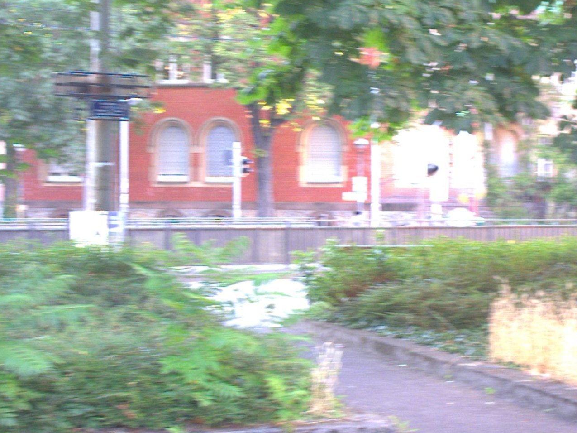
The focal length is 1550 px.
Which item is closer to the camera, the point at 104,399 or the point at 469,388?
the point at 104,399

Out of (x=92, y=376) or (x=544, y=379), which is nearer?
(x=92, y=376)

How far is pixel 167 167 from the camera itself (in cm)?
6397

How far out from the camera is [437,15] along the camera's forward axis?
10.9 metres

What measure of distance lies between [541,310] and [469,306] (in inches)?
83.9

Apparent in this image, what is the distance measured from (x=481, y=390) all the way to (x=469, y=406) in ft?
2.56

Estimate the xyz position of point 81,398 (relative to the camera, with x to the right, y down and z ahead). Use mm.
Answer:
(-1149, 1003, 8604)

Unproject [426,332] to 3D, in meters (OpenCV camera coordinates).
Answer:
(1.26, 1.04, 14.15)

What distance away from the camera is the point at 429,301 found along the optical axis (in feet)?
47.8

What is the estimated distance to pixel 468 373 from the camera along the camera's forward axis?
1218 centimetres

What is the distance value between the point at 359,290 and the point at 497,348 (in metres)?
2.97

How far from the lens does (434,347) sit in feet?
44.1

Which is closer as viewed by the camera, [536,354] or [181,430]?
[181,430]

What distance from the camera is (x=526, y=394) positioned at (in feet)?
36.7

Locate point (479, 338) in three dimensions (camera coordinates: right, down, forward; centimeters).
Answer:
(169, 107, 1373)

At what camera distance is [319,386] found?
934cm

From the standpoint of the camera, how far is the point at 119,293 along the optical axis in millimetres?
12370

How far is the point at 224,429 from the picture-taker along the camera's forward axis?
8.82m

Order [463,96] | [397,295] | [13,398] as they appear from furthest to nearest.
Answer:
[397,295] > [463,96] > [13,398]

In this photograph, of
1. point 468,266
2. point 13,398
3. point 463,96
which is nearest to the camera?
point 13,398

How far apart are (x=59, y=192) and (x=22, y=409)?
2223 inches

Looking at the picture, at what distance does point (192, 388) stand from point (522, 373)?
376 cm

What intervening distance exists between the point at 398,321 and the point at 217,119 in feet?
162
